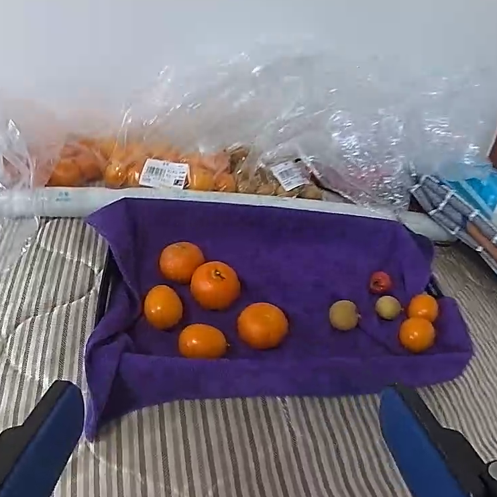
Before the grasp: does the orange at pixel x=263, y=324 fit within a 20 mm grip aperture? Yes or no? -> no
Of the purple towel and the orange at pixel x=263, y=324, which one is farther from the camera? Reply in plain English. -> Of the pair the orange at pixel x=263, y=324 and the purple towel, the one farther out is the purple towel.
What's the z-distance of the small red fruit from the camera? Reply in plain English. -> In camera coordinates, the small red fruit has a depth of 408 mm.
